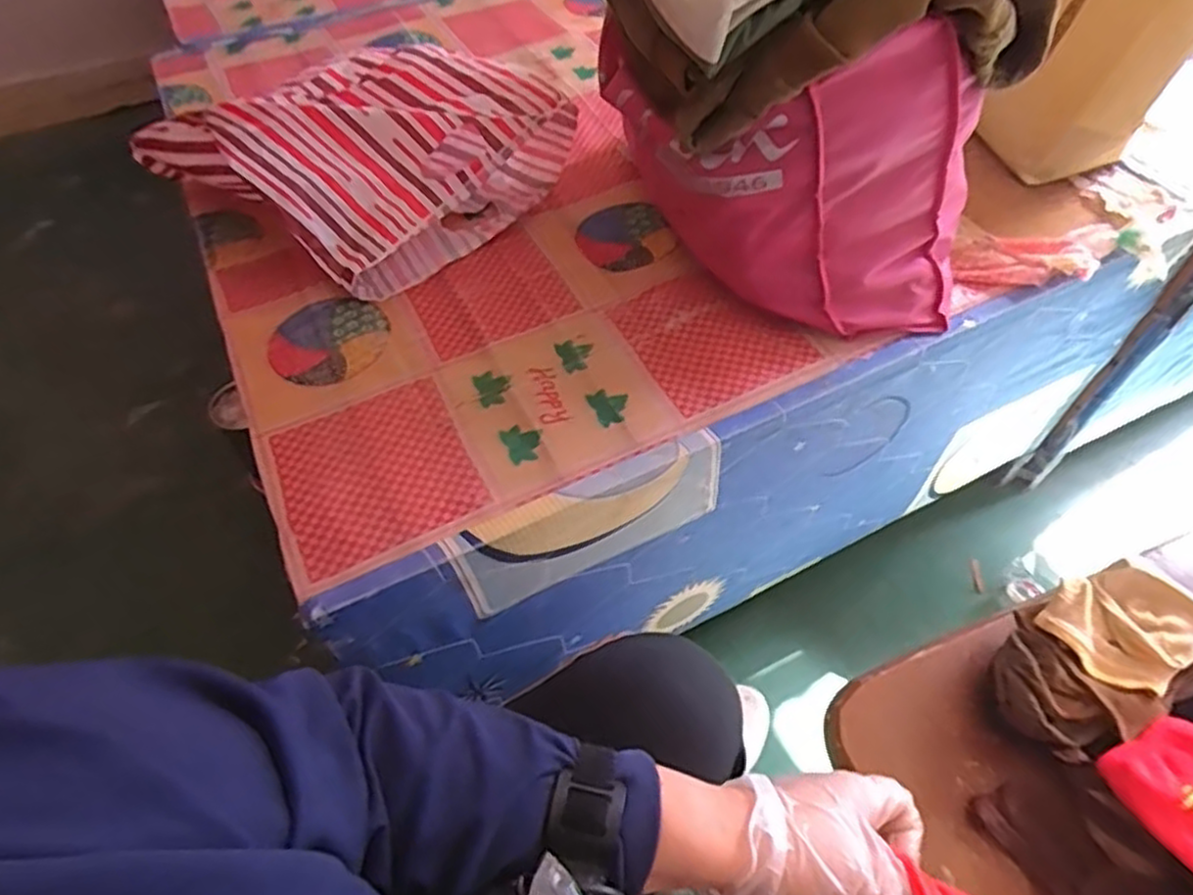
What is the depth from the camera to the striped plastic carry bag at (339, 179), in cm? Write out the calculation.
Edge pixels: (131, 148), (575, 106)
Physical size parallel to the image plane ≈ 46.8 cm
Size in the image = √((575 - 131)² + (148 - 106)²) = 446 px
Focal length ≈ 710 px
Distance from the camera = focal length · physical size / size in the image = 710 · 46.8 / 446 = 74.5 cm
